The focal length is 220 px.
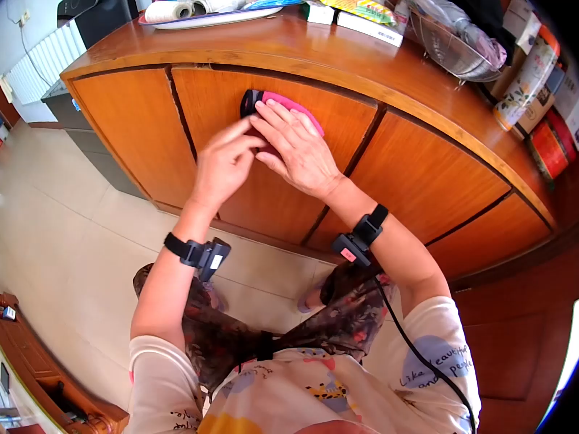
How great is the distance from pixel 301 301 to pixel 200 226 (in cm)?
63.8

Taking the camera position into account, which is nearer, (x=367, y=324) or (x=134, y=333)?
(x=134, y=333)

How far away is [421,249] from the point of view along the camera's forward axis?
0.922 feet

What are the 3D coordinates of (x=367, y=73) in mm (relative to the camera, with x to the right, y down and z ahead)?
(104, -181, 229)

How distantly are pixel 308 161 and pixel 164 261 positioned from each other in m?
0.240

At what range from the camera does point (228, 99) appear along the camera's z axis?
1.009 ft

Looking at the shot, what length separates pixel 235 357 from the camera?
417 mm

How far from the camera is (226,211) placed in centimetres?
75.5

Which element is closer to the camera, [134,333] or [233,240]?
[134,333]

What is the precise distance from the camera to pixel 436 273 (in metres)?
0.266

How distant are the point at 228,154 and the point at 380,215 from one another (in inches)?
8.84

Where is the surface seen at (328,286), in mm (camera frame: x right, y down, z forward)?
(123, 213, 664)

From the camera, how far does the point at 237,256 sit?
38.86 inches

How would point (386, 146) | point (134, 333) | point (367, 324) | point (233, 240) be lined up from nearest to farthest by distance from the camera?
point (134, 333) → point (386, 146) → point (367, 324) → point (233, 240)

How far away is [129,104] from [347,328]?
0.717 m

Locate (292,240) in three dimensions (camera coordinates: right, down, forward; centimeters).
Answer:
(1.0, 8.1, 78.8)

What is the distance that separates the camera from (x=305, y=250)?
2.801ft

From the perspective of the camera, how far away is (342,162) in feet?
1.246

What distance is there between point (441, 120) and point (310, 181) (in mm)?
216

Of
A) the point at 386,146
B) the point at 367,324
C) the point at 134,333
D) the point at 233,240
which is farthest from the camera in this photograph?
the point at 233,240

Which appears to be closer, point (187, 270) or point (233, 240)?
point (187, 270)

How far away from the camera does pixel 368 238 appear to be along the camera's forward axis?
311 millimetres

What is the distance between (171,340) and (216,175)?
0.786 feet
